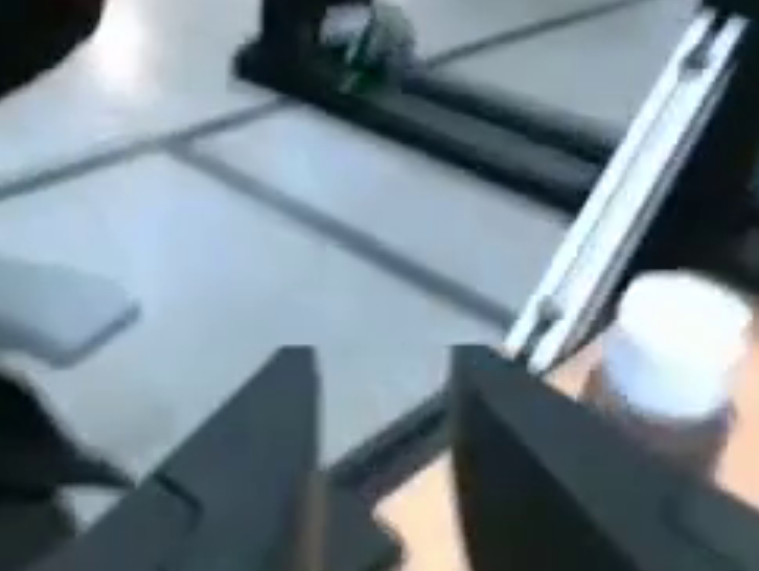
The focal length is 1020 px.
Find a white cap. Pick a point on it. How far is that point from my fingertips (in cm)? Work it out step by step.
Where the fingertips would meet: at (378, 389), depth: about 10.9 cm
White cap: at (675, 343), depth: about 21.8 cm
Ahead = object depth - fingertip depth = 21.8 - 10.9 = 10.9 cm
Right of the fingertips: about 7.4 cm
Down from the fingertips: about 0.9 cm
Distance = sqrt(ahead^2 + right^2 + down^2) = sqrt(10.9^2 + 7.4^2 + 0.9^2) = 13.2 cm
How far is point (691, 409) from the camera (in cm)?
22.0
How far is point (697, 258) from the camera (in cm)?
42.1
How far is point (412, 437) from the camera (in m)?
0.329
